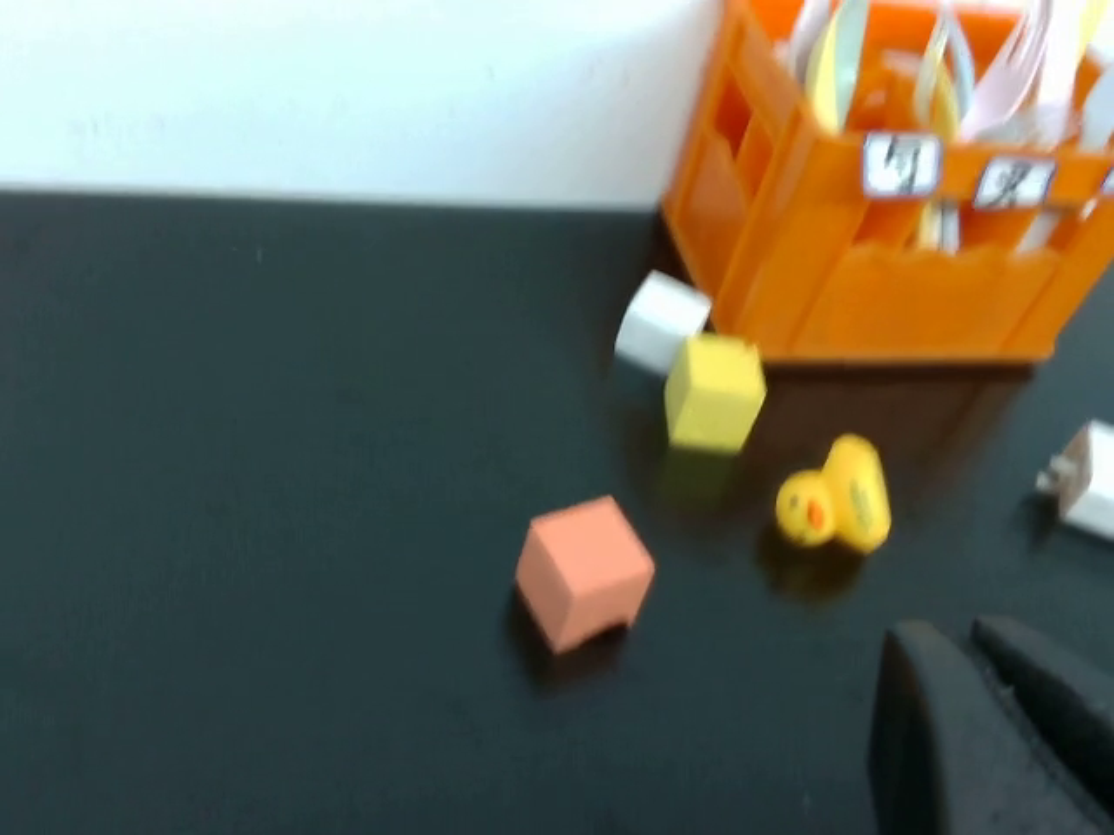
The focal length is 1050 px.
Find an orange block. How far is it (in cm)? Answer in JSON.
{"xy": [585, 566], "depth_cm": 40.8}
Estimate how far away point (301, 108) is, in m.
0.564
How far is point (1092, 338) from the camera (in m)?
0.672
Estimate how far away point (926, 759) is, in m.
0.092
